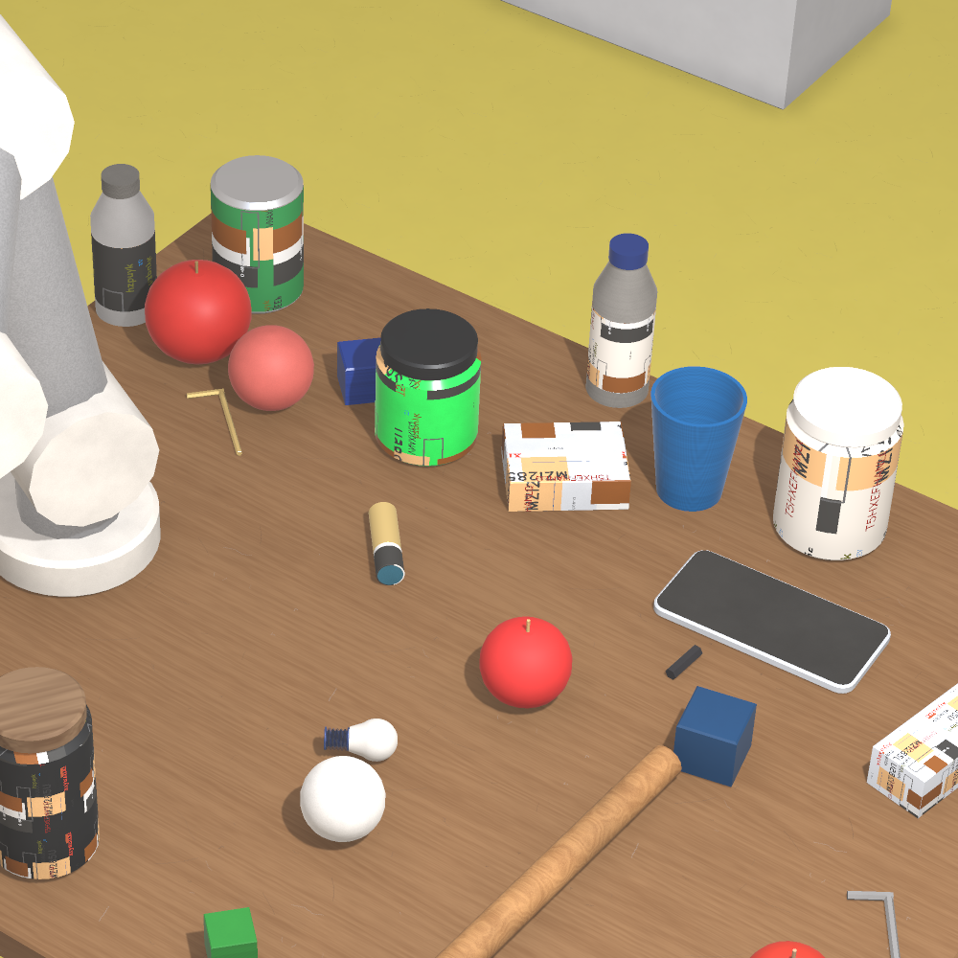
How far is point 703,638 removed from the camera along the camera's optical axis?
2.171 m

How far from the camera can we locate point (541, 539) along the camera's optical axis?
2247 millimetres

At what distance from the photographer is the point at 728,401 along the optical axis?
2.263 m

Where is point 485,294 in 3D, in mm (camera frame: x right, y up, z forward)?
(8, 229, 3739)

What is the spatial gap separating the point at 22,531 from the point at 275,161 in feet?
1.353

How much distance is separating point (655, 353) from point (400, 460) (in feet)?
4.575

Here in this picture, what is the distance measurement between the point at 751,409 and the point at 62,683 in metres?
1.776

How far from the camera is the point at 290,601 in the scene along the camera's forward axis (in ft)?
7.171

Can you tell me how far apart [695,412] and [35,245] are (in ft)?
1.805

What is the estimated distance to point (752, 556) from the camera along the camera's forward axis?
2241 millimetres

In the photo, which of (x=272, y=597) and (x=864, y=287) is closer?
(x=272, y=597)

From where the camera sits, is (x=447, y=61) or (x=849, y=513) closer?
(x=849, y=513)

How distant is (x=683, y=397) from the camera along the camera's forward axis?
2.274 m

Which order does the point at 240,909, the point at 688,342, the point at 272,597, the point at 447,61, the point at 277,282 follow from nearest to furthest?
the point at 240,909 → the point at 272,597 → the point at 277,282 → the point at 688,342 → the point at 447,61

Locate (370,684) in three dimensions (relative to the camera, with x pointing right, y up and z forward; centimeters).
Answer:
(-7.7, -14.5, 212.3)

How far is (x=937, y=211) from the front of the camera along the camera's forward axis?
3911mm

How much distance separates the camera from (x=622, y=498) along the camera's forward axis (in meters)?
2.268

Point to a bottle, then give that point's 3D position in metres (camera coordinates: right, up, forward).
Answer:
(622, 326), at (0.110, 0.118, 2.316)
